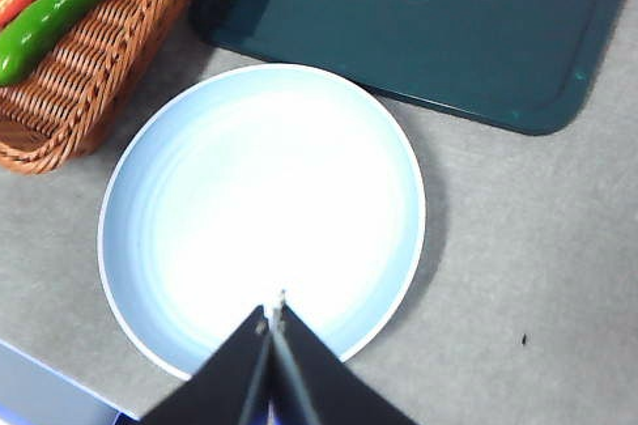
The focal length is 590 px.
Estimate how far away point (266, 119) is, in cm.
38.6
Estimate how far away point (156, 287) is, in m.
0.372
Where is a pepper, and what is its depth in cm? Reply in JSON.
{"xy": [54, 15], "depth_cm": 42.4}
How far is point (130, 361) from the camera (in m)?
0.361
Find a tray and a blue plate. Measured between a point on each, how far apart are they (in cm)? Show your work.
Tray: pixel (432, 0), depth: about 37.3 cm
Blue plate: pixel (262, 215), depth: about 36.6 cm
Difference across the image: about 17.3 cm
Depth difference = 37.3 - 36.6 = 0.7 cm
Distance = sqrt(difference across the image^2 + depth difference^2) = sqrt(17.3^2 + 0.7^2) = 17.3 cm
